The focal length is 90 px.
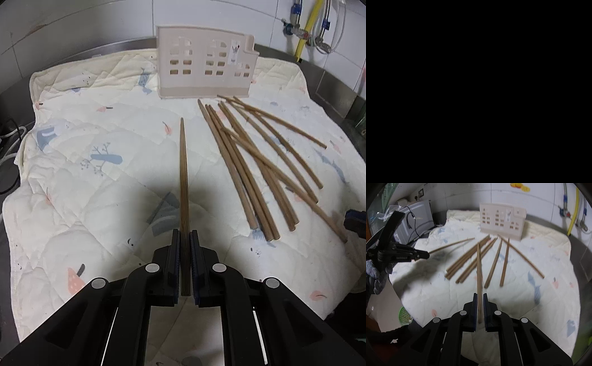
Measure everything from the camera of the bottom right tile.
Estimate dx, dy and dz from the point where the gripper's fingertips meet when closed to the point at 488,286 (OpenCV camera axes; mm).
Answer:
(18, -11, 53)

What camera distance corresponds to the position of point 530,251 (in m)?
0.265

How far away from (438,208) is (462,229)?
1.206 feet

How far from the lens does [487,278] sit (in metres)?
0.193

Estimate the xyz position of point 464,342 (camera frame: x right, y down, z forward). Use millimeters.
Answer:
(-25, 113, 108)

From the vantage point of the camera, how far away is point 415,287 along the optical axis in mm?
182

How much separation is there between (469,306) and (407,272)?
0.269m

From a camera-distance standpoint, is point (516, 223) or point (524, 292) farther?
point (516, 223)

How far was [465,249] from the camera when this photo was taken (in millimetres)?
281

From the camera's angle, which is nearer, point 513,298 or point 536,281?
point 513,298

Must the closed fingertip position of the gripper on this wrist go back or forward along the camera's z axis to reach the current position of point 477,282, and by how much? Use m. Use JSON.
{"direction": "forward", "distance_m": 0.059}

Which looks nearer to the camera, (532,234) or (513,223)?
(513,223)

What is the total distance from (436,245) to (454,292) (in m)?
0.242

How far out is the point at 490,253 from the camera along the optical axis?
25.7 cm

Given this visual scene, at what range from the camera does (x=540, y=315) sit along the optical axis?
12.7 centimetres

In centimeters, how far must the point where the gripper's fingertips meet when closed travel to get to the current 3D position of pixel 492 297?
4.3

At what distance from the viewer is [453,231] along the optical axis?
1.311 ft

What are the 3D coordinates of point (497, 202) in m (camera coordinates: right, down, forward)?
(0.090, -0.374, 0.334)

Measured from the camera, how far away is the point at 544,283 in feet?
0.577

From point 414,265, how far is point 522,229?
42.0cm

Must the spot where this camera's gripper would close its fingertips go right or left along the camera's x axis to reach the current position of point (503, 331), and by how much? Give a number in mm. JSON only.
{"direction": "right", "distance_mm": 16}

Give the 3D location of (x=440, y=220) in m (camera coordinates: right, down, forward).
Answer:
(-0.305, -0.423, 0.537)

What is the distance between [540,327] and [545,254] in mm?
267

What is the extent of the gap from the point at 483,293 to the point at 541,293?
0.446 ft

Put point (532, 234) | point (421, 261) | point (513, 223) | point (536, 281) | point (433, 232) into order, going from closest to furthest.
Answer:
point (536, 281) < point (421, 261) < point (513, 223) < point (532, 234) < point (433, 232)

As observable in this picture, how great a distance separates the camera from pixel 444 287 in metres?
0.183

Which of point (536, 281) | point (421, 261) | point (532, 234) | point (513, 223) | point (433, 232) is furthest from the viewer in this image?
point (433, 232)
